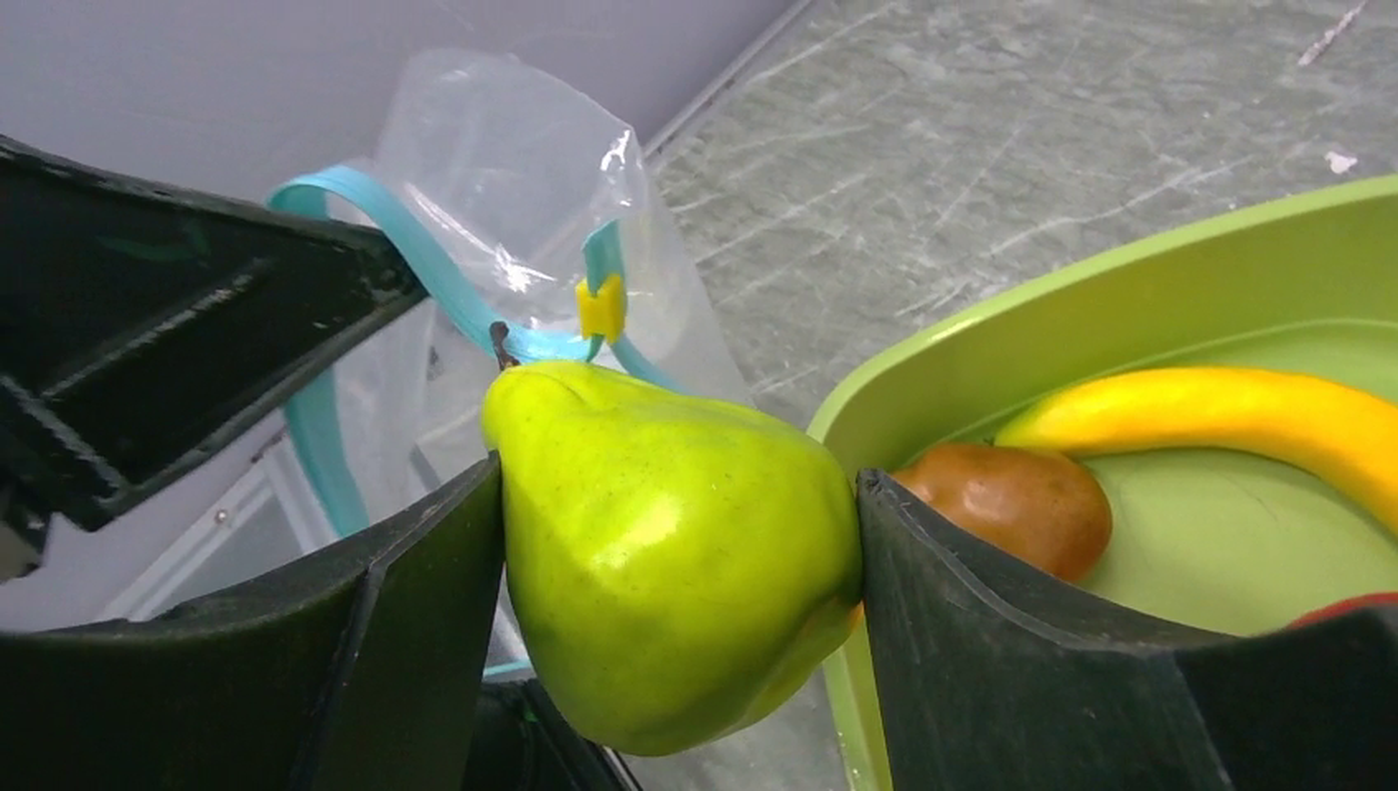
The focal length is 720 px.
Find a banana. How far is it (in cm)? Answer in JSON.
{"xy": [1298, 419], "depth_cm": 26.1}
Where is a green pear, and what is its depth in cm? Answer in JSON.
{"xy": [686, 564], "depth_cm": 10.9}
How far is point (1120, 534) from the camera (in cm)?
29.2
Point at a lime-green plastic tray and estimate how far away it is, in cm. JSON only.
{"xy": [1260, 287], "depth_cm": 27.7}
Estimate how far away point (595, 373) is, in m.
0.154
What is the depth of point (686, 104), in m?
0.548
